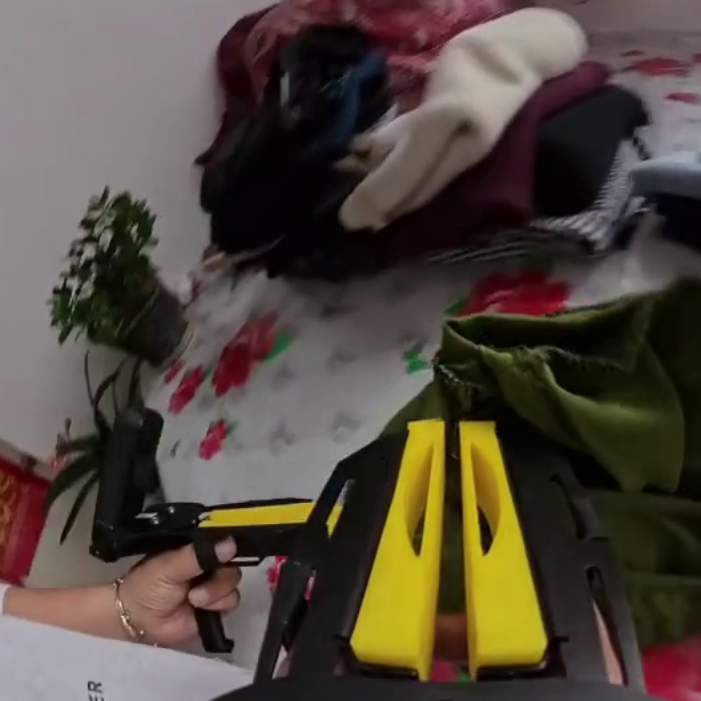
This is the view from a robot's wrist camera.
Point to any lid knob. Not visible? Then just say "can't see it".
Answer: can't see it
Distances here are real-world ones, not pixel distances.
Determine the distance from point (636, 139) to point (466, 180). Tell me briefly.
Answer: Straight-line distance, point (636, 139) to point (466, 180): 32.3 cm.
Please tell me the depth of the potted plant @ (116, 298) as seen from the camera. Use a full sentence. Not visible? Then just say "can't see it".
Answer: Relative to the camera, the potted plant @ (116, 298) sits at a depth of 86.1 cm.
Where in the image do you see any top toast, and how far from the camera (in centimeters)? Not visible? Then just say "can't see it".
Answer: can't see it
